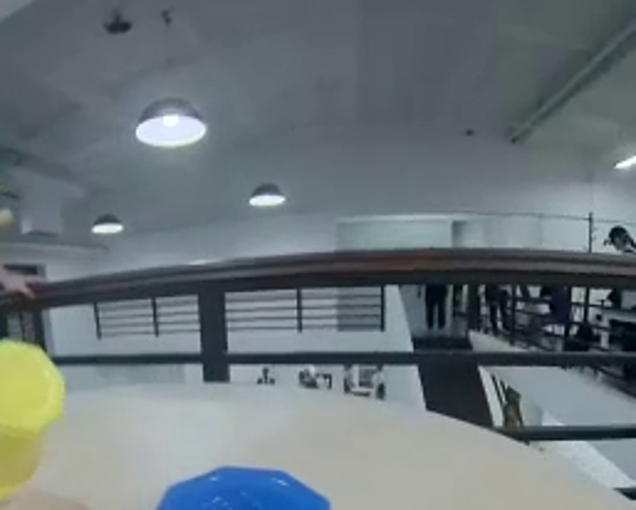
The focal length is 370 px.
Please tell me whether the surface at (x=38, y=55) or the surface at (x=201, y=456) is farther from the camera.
The surface at (x=38, y=55)
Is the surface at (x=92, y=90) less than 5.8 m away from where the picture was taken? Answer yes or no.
Yes
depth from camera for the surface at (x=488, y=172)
6.16 m
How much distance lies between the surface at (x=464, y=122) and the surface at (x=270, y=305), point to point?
4.40 m
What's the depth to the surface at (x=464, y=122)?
6.01 m
